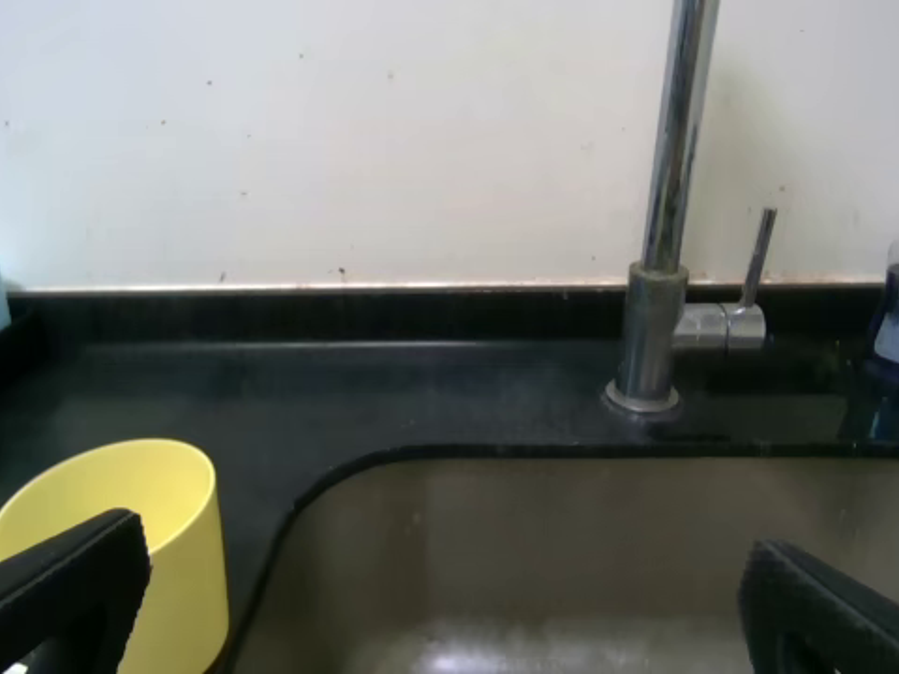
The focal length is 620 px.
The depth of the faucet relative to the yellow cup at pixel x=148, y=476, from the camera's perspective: farther.
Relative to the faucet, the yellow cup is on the left in the image.
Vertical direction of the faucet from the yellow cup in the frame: up
